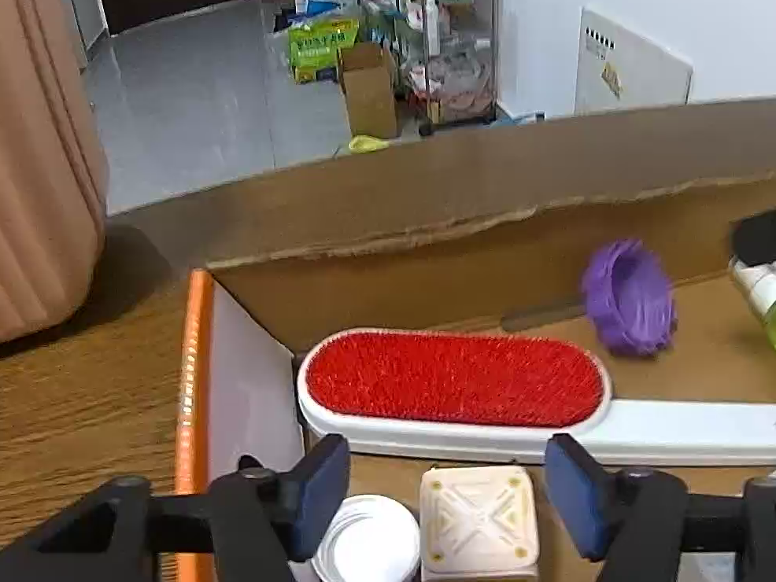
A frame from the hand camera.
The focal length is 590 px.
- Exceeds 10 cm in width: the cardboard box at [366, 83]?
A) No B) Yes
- B
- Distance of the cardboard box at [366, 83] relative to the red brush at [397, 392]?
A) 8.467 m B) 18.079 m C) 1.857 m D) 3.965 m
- C
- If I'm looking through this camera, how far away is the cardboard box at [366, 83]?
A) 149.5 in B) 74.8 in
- B
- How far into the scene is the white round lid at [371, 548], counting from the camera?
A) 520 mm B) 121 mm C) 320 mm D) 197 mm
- D
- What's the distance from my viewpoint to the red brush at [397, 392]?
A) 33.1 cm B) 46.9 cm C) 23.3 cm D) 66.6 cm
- C
